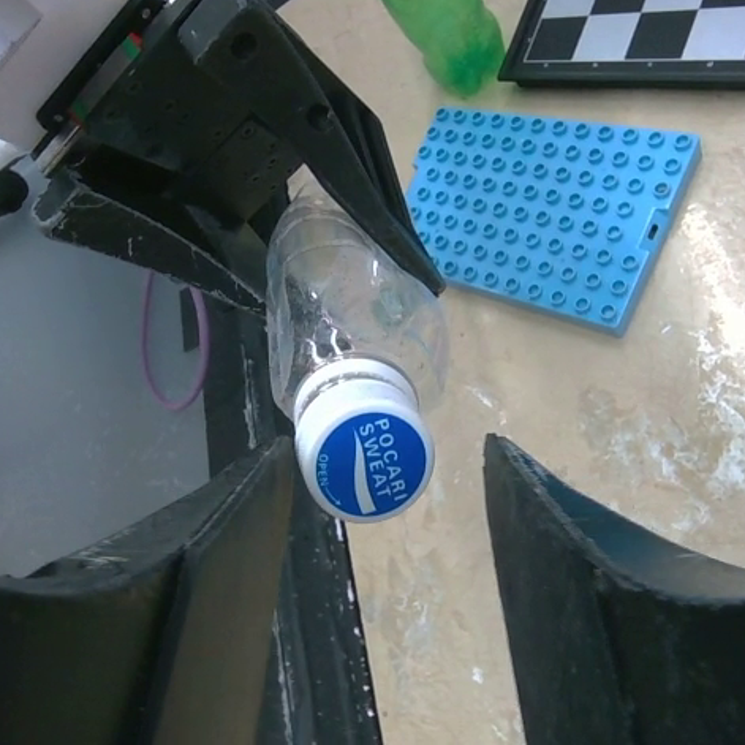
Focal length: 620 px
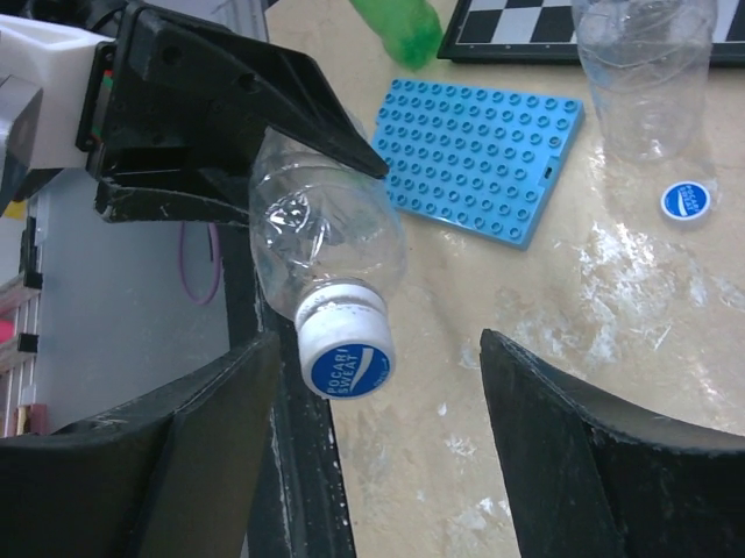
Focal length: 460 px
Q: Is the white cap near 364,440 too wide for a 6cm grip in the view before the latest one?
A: No
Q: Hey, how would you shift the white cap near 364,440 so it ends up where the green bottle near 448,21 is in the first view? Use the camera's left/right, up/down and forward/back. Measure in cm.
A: Right: 4.4cm; up: 25.1cm; forward: 28.2cm
